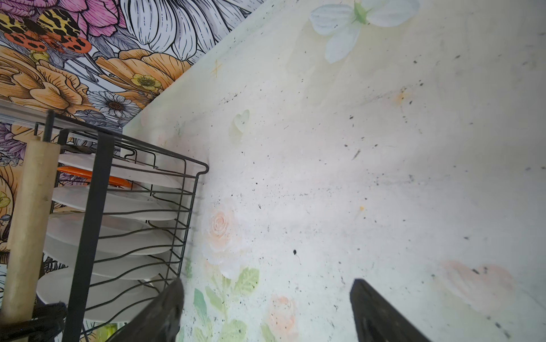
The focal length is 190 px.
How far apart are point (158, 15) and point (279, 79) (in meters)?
0.248

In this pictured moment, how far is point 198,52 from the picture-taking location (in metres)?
0.397

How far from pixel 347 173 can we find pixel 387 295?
10.6 cm

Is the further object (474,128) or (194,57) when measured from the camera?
(194,57)

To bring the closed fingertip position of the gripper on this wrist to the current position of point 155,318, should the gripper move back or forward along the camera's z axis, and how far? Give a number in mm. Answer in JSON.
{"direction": "back", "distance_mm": 25}

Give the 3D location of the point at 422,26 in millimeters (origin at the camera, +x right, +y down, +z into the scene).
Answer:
(137, -128, 169)

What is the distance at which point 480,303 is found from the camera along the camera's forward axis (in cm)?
13.1

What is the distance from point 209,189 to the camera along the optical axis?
0.332 meters

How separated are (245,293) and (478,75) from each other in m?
0.309

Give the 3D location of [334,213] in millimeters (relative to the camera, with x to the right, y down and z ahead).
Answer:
(69, 32, 199)

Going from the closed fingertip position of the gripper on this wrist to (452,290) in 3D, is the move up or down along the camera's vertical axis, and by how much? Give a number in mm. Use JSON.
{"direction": "down", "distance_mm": 24}

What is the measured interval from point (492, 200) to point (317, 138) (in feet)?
0.471

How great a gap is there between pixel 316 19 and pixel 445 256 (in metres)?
0.270

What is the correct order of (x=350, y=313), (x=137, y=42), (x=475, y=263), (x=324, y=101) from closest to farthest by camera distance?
(x=475, y=263) → (x=350, y=313) → (x=324, y=101) → (x=137, y=42)

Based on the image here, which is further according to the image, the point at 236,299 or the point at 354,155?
the point at 236,299

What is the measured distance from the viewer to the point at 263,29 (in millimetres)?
295

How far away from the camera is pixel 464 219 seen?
140 mm

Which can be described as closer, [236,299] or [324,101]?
[324,101]

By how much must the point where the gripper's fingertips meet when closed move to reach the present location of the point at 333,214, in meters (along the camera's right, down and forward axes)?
(0.070, -0.018, 0.104)

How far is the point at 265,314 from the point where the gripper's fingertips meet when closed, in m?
0.175

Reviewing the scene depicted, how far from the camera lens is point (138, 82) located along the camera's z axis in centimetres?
47.2

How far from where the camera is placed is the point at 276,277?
0.232 m

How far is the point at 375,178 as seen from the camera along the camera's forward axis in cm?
17.7

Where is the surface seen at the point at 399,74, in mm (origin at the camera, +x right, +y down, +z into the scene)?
(121, -91, 175)

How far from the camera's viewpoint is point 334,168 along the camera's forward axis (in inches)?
7.99

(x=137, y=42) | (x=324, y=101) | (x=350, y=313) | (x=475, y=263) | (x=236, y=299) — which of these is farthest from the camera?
(x=137, y=42)

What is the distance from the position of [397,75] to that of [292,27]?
6.32 inches
